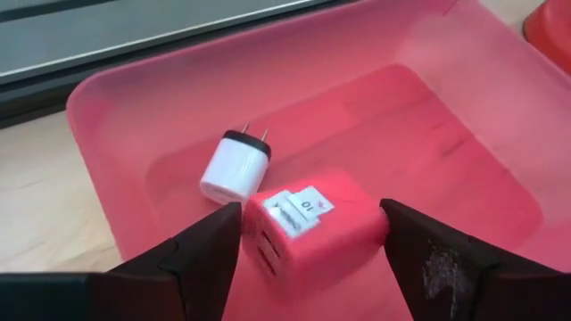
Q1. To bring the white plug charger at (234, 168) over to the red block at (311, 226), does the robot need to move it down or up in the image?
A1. Down

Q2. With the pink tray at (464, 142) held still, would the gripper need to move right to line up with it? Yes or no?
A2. Yes

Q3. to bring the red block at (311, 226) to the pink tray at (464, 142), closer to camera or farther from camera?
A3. Farther

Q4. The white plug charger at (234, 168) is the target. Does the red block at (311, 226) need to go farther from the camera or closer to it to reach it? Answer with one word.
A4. Farther

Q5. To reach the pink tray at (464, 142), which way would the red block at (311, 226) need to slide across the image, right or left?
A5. Right

